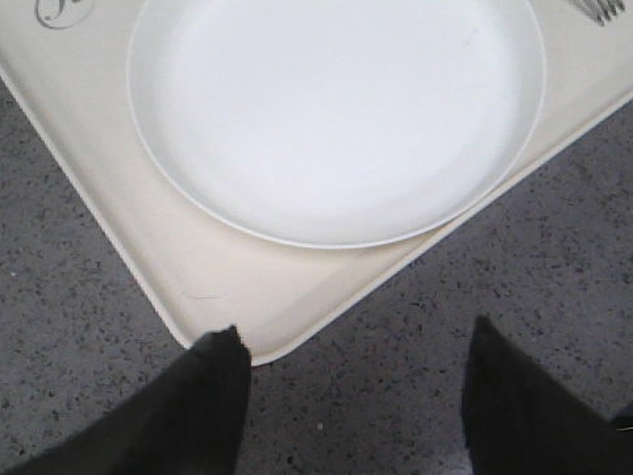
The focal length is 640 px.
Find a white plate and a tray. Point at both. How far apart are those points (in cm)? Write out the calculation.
White plate: pixel (333, 95), depth ≈ 30.6 cm
Tray: pixel (49, 11), depth ≈ 32.7 cm
Gap across the image ≈ 15.1 cm
Depth gap = 32.7 - 30.6 = 2.1 cm
Straight-line distance = sqrt(gap across the image^2 + depth gap^2) = sqrt(15.1^2 + 2.1^2) = 15.2 cm
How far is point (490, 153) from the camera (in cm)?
28.9
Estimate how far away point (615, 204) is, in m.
0.288
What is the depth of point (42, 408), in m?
0.254
